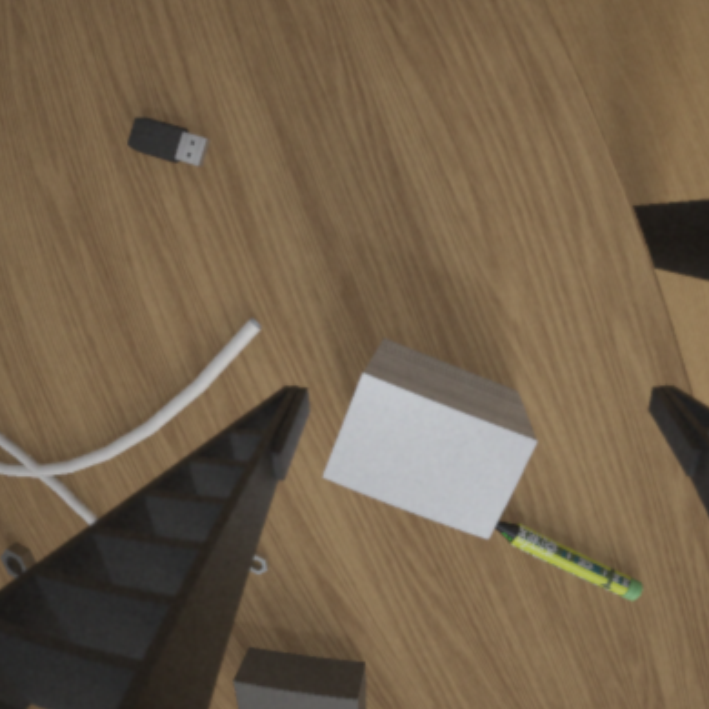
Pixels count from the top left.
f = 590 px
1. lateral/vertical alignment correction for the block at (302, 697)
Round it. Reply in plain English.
Shift it 3 inches left and 8 inches down.
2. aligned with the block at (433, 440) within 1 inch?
No
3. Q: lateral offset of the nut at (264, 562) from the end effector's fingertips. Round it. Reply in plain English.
4 inches left to line up with the nut at (264, 562).
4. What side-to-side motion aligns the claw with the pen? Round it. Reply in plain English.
Best guess: 2 inches right.
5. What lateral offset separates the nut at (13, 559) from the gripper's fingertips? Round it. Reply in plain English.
Should be 10 inches left.
